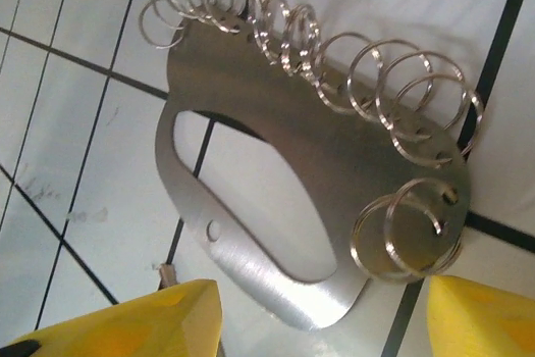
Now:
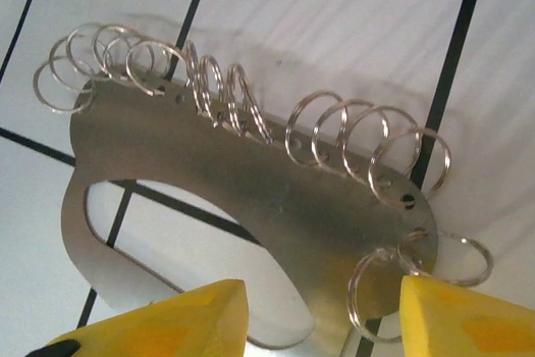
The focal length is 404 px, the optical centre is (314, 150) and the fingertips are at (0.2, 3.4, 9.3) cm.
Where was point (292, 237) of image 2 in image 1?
[329, 179]
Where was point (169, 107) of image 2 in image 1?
[241, 45]
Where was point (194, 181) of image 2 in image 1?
[255, 117]
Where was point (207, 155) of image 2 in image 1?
[267, 94]
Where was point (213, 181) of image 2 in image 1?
[270, 119]
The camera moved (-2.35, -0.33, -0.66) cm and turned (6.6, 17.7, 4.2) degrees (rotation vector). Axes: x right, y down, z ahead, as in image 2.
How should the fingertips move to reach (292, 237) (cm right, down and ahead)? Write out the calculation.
In image 1: (329, 179)
Lens distortion: small
Without the rotation = (329, 179) rotated by (-6.6, -17.7, -4.2) degrees = (205, 232)
Shift in x = 205 - 292 = -87 px
Pixels from centre = 205 - 314 = -109 px
Depth = (focal length * move right - pixels from centre * move ahead) / shift = (404 * (-2.35) - (-109) * (-0.66)) / (-87) = (-949.4 - 71.94) / (-87) = -1021.34 / (-87) = 11.7 cm
Right of the camera = (x - centre x) * depth / focal length = (292 - 314) * 11.7 / 404 = -0.6 cm
Down from the camera = (y - centre y) * depth / focal length = (237 - 150) * 11.7 / 404 = 2.5 cm
Offset = (right, down, depth) - fingertips = (-0.6, 2.5, 11.7) - (0.2, 3.4, 9.3) = (-0.8, -0.9, 2.4) cm
If I closed now, would that point be between the fingertips? no
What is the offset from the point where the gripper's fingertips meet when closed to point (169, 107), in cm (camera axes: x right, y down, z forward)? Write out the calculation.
In image 1: (241, 45)
Lens distortion: small
Without the rotation = (241, 45) rotated by (-6.6, -17.7, -4.2) degrees = (96, 96)
Shift in x = 96 - 169 = -73 px
Pixels from centre = 96 - 314 = -218 px
Depth = (focal length * move right - pixels from centre * move ahead) / shift = (404 * (-2.35) - (-218) * (-0.66)) / (-73) = (-949.4 - 143.88) / (-73) = -1093.28 / (-73) = 15.0 cm
Right of the camera = (x - centre x) * depth / focal length = (169 - 314) * 15.0 / 404 = -5.4 cm
Down from the camera = (y - centre y) * depth / focal length = (107 - 150) * 15.0 / 404 = -1.6 cm
Offset = (right, down, depth) - fingertips = (-5.4, -1.6, 15.0) - (0.2, 3.4, 9.3) = (-5.6, -5.0, 5.7) cm
If I closed now, would that point be between the fingertips? no
